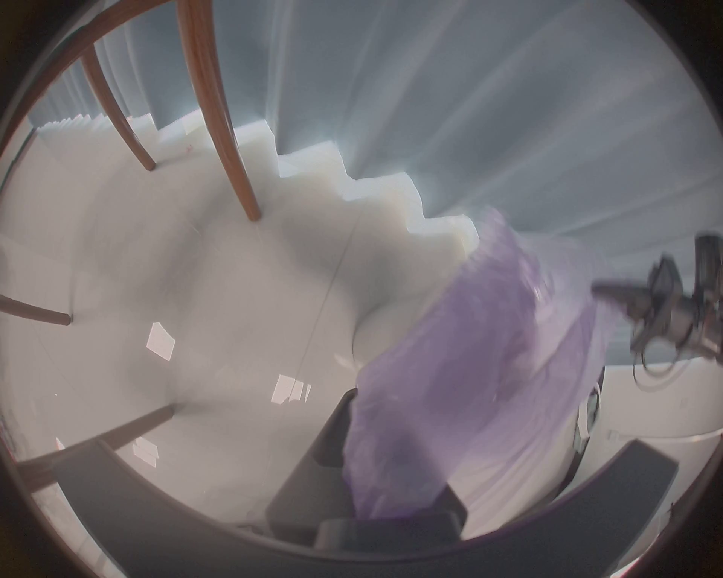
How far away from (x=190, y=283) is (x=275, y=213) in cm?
21.2

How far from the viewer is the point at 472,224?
0.50 meters

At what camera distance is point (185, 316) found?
27.4cm

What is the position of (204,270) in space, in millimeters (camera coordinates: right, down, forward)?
(-292, -37, 297)

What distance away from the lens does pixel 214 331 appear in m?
0.29

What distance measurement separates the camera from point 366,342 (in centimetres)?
38.0

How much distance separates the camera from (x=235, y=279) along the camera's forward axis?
315 millimetres

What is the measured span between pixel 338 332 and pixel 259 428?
0.24m

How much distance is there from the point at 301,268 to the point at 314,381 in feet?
0.70

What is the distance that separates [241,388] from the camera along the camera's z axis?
11.46 inches

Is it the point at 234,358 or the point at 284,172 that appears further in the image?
the point at 284,172

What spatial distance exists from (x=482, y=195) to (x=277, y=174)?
450 millimetres

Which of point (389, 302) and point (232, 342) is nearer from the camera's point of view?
point (232, 342)

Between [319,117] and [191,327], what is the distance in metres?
0.46

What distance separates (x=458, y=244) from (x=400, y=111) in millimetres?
378

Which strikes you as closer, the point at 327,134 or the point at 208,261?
the point at 208,261

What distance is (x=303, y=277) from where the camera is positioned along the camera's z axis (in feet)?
1.17

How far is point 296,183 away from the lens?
14.96 inches

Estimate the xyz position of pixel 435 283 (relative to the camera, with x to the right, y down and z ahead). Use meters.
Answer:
(0.175, -0.016, 0.459)

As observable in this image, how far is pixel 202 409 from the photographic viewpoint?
0.26 m

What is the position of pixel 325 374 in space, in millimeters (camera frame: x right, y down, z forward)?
(-70, 159, 345)
